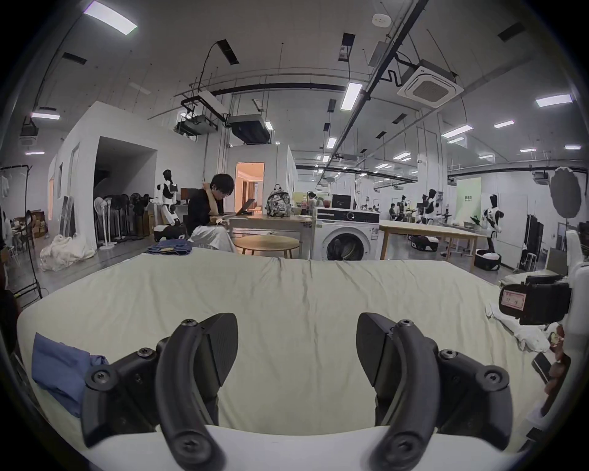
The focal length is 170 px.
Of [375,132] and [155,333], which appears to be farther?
[375,132]

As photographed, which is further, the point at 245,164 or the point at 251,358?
the point at 245,164

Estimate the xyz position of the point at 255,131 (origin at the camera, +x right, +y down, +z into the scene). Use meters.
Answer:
(-1.285, -3.396, 4.917)

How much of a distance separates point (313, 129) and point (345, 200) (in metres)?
3.756

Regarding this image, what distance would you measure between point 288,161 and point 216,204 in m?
5.793

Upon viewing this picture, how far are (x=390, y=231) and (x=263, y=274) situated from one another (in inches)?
51.71

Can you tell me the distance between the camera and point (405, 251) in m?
4.029

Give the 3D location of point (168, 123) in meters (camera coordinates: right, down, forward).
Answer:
(-4.324, -3.863, 4.106)

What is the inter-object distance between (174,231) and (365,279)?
142.69 inches

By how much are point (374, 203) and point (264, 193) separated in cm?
484.3

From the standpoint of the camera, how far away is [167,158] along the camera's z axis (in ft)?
12.740

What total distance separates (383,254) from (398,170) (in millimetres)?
7484

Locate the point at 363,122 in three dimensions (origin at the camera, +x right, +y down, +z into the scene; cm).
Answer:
(336.9, -553.7, 694.0)

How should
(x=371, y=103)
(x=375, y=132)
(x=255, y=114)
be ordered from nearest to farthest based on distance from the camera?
(x=255, y=114) → (x=371, y=103) → (x=375, y=132)

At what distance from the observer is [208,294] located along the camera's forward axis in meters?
0.513

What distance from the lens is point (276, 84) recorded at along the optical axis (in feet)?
9.933

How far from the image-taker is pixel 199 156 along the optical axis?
5366 mm

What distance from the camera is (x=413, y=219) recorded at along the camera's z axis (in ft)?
18.273

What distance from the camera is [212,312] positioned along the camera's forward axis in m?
0.425

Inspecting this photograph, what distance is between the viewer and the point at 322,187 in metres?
8.028

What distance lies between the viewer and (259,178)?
662.1 centimetres

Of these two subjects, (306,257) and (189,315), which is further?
(306,257)

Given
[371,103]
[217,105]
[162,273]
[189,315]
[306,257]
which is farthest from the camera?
[371,103]
